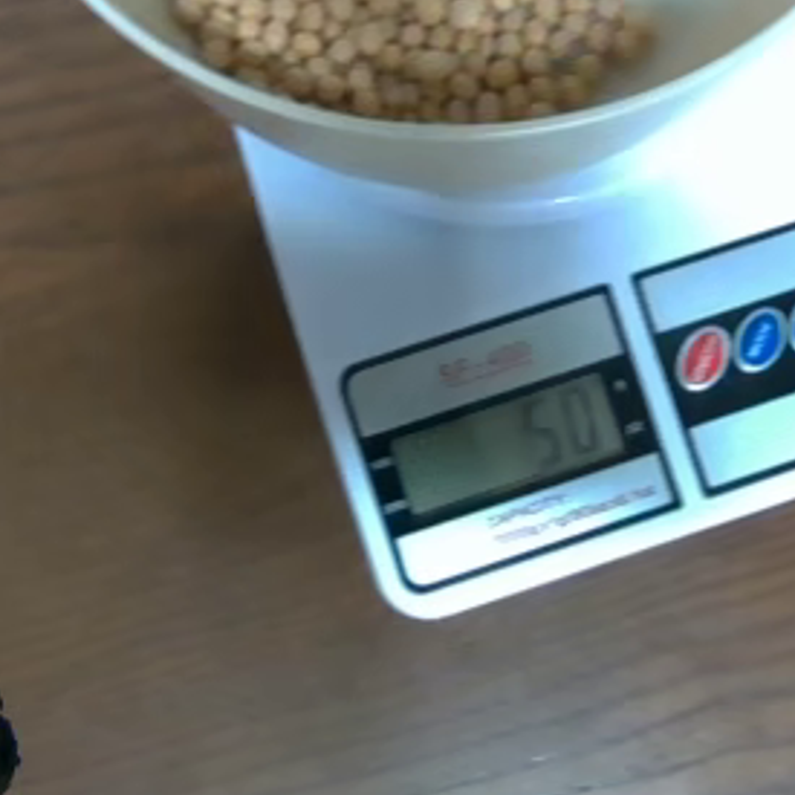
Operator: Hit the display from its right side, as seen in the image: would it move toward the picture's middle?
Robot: yes
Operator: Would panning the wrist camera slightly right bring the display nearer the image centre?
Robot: yes
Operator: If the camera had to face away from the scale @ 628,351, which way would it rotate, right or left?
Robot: left
